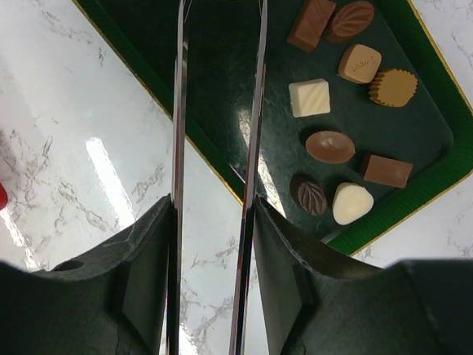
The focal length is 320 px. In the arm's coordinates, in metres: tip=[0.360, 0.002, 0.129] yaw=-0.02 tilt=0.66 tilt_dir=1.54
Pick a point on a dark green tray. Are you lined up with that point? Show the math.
Dark green tray: at (130, 0)
Going straight down, the gripper lands at: (211, 161)
Error right in the picture: about -0.059 m
Error up in the picture: about 0.118 m
Picture right, in the arm's axes = (cos(yaw), sin(yaw)) = (cos(-0.02), sin(-0.02)) = (1.000, -0.020)
Picture up, in the arm's axes = (-sin(yaw), cos(yaw)) = (0.020, 1.000)
Move = error right * picture right + error up * picture up = -0.059 * (1.000, -0.020) + 0.118 * (0.020, 1.000) = (-0.057, 0.119) m
Goal = tip + move = (0.360, 0.002) + (-0.057, 0.119) = (0.303, 0.121) m
Length of the move = sqrt((-0.057)^2 + 0.119^2) = 0.132 m
Lined up (within 0.02 m)? 0.132 >= 0.02, so no
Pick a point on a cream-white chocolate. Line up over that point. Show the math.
Cream-white chocolate: at (352, 204)
Going straight down, the gripper lands at: (211, 161)
Error right in the picture: about 0.113 m
Error up in the picture: about -0.037 m
Picture right, in the arm's axes = (cos(yaw), sin(yaw)) = (cos(-0.02), sin(-0.02)) = (1.000, -0.020)
Picture up, in the arm's axes = (-sin(yaw), cos(yaw)) = (0.020, 1.000)
Move = error right * picture right + error up * picture up = 0.113 * (1.000, -0.020) + (-0.037) * (0.020, 1.000) = (0.112, -0.039) m
Goal = tip + move = (0.360, 0.002) + (0.112, -0.039) = (0.472, -0.037) m
Length of the move = sqrt(0.112^2 + (-0.039)^2) = 0.119 m
Lined up before the move (within 0.02 m)? 0.119 >= 0.02, so no
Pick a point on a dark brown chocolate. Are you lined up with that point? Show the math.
Dark brown chocolate: at (307, 195)
Going straight down, the gripper lands at: (211, 161)
Error right in the picture: about 0.077 m
Error up in the picture: about -0.029 m
Picture right, in the arm's axes = (cos(yaw), sin(yaw)) = (cos(-0.02), sin(-0.02)) = (1.000, -0.020)
Picture up, in the arm's axes = (-sin(yaw), cos(yaw)) = (0.020, 1.000)
Move = error right * picture right + error up * picture up = 0.077 * (1.000, -0.020) + (-0.029) * (0.020, 1.000) = (0.076, -0.031) m
Goal = tip + move = (0.360, 0.002) + (0.076, -0.031) = (0.436, -0.029) m
Length of the move = sqrt(0.076^2 + (-0.031)^2) = 0.082 m
Lined up (within 0.02 m)? 0.082 >= 0.02, so no
